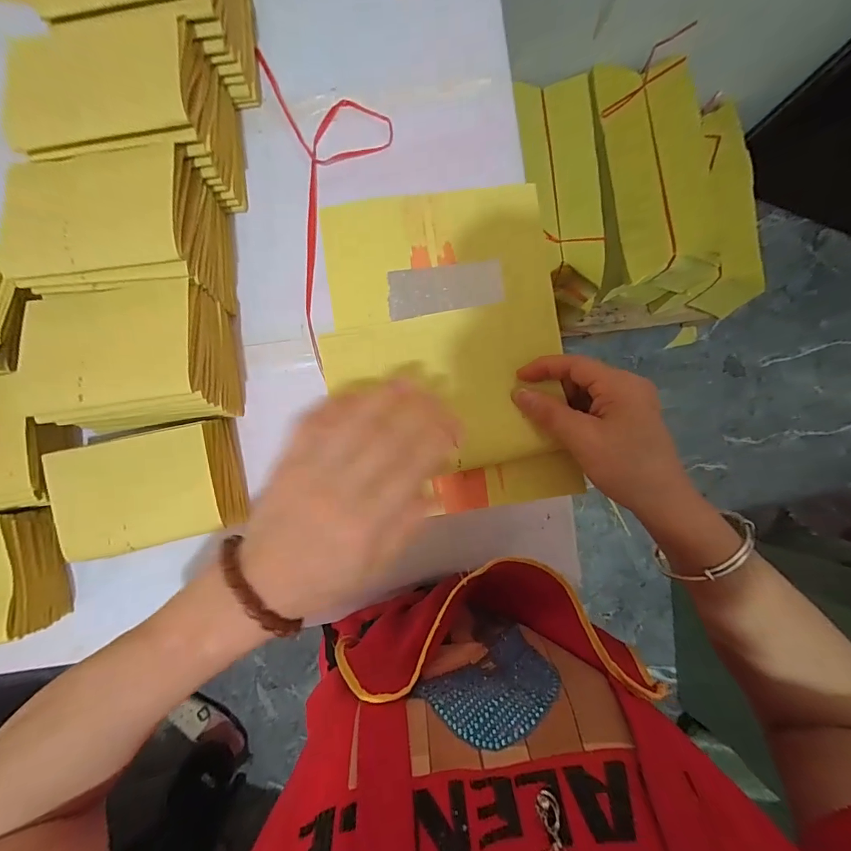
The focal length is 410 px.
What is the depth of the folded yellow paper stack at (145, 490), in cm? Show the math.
Opposite edges: (51, 510), (242, 466)
Physical span: about 20.4 cm
Apparent span = sqrt((242 - 51)^2 + (510 - 466)^2) = 196 px
Distance from the camera = focal length * physical span / apparent span = 410 * 20.4 / 196 = 42.7 cm
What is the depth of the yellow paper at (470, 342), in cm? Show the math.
Opposite edges: (412, 195), (462, 512)
Physical span: about 22.2 cm
Apparent span = sqrt((462 - 412)^2 + (512 - 195)^2) = 321 px
Distance from the camera = focal length * physical span / apparent span = 410 * 22.2 / 321 = 28.4 cm
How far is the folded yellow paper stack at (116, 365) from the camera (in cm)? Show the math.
Opposite edges: (17, 371), (240, 342)
Physical span: about 22.8 cm
Apparent span = sqrt((240 - 17)^2 + (371 - 342)^2) = 225 px
Distance from the camera = focal length * physical span / apparent span = 410 * 22.8 / 225 = 41.5 cm
